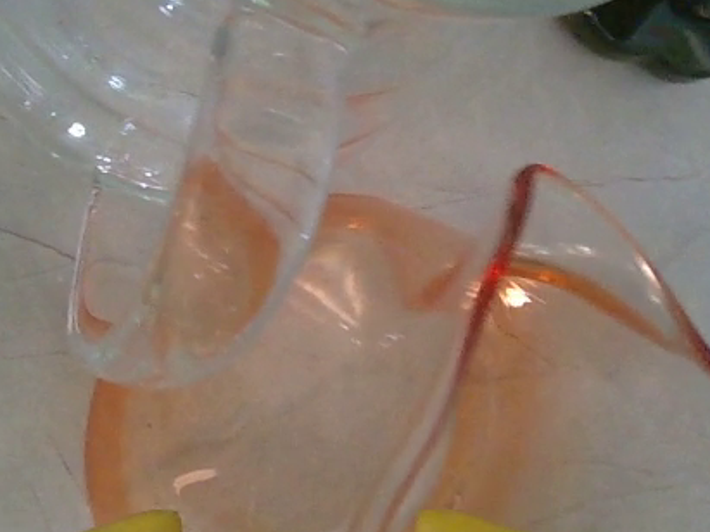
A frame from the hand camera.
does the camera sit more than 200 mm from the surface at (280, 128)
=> no
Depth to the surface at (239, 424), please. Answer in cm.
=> 15.3
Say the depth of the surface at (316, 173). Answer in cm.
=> 15.8
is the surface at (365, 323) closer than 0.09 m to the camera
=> no
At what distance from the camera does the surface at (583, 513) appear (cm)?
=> 21.2
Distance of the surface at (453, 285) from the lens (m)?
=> 0.180
